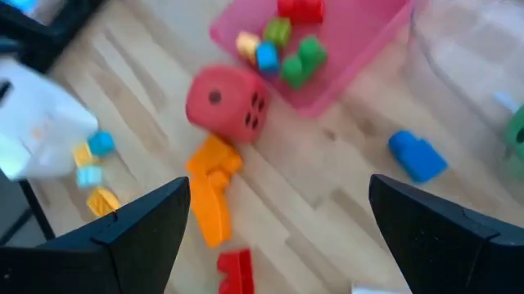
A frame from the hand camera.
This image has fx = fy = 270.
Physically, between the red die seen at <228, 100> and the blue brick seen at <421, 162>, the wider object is the red die.
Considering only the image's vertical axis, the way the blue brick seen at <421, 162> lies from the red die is down.
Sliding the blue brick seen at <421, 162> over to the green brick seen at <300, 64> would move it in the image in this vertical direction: up.
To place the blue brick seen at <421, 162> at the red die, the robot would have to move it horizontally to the left in the image.
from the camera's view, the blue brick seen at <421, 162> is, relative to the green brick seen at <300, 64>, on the right.
